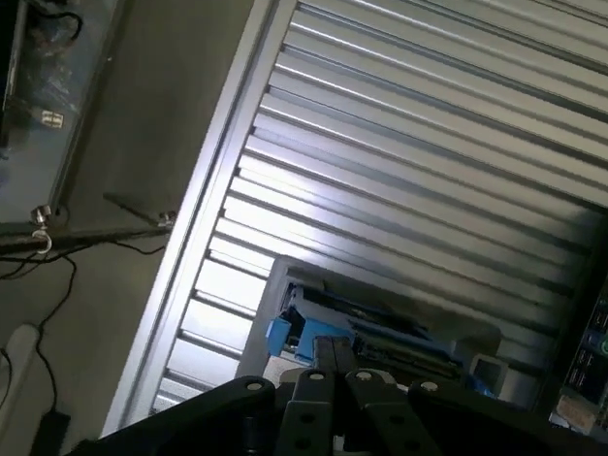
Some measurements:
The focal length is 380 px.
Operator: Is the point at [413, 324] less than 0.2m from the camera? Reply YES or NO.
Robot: NO
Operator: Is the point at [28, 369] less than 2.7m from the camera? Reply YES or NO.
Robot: YES
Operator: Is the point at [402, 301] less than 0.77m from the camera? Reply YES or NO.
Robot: YES
